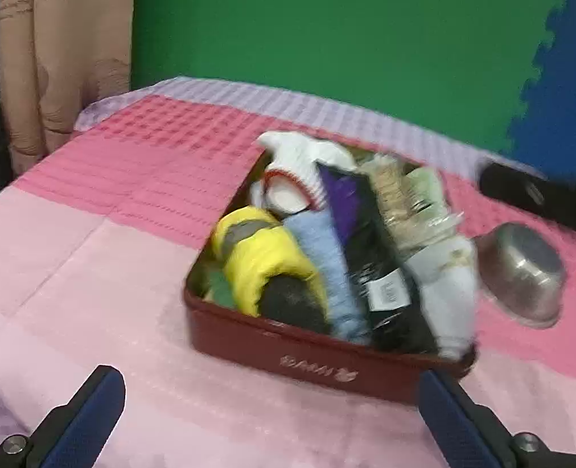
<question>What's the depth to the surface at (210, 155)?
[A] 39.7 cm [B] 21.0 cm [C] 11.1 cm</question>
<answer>[A] 39.7 cm</answer>
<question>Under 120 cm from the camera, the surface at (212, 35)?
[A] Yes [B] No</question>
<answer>[A] Yes</answer>
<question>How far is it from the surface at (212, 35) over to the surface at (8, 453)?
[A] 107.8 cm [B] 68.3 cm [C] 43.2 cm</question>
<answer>[B] 68.3 cm</answer>
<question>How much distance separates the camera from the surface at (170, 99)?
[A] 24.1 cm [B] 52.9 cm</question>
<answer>[B] 52.9 cm</answer>
